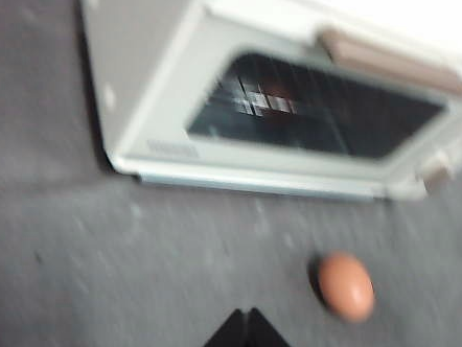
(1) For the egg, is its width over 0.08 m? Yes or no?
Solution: no
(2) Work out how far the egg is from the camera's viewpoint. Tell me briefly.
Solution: The distance between the lens and the egg is 0.410 m.
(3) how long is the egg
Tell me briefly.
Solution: The real-world length of the egg comes to approximately 0.065 m.
